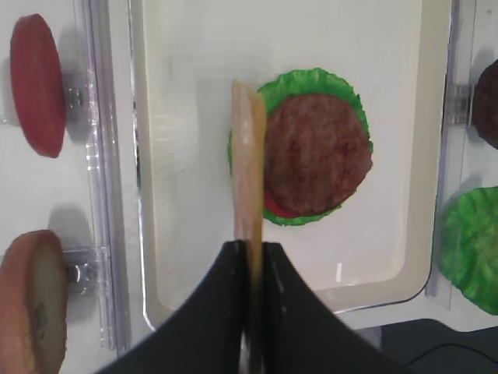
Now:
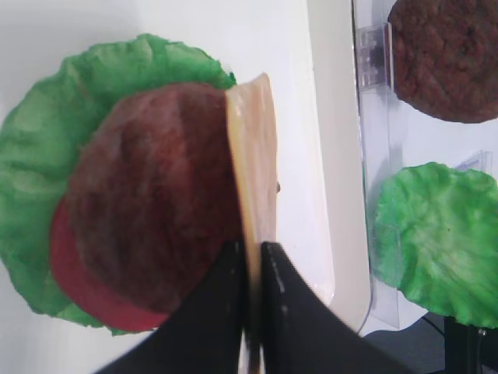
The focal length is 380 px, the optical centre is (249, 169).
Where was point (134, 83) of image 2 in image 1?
[306, 91]
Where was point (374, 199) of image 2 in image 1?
[449, 208]
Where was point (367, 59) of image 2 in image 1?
[458, 105]
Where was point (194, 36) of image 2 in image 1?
[341, 72]
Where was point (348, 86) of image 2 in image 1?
[436, 118]
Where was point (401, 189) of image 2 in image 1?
[471, 204]
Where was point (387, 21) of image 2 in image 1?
[478, 82]
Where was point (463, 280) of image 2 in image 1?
out of view
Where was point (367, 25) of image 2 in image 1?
[463, 82]
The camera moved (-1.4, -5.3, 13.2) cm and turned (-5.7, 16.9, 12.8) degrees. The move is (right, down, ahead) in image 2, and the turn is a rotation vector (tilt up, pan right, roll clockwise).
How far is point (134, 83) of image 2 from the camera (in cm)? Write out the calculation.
Same point in image 1: (306, 91)
Lens distortion: small
Corrected for the turn = (306, 91) rotated by (5.7, -16.9, -12.8) degrees = (170, 52)
Disparity in x = 170 − 134 = 36 px
Pixels from centre = 170 − 249 = -79 px
Depth = (focal length × move right − pixels from centre × move ahead) / disparity = (380 × (-1.4) − (-79) × 13.2) / 36 = (-532 − (-1042.8)) / 36 = 510.8 / 36 = 14.2 cm
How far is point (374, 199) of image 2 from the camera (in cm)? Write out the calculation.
Same point in image 1: (449, 208)
Lens distortion: small
Corrected for the turn = (449, 208) rotated by (5.7, -16.9, -12.8) degrees = (322, 139)
Disparity in y = 139 − 199 = -60 px
Pixels from centre = 139 − 169 = -30 px
Depth = (focal length × move down − pixels from centre × move ahead) / disparity = (380 × (-5.3) − (-30) × 13.2) / (-60) = (-2014 − (-396)) / (-60) = -1618 / (-60) = 27.0 cm
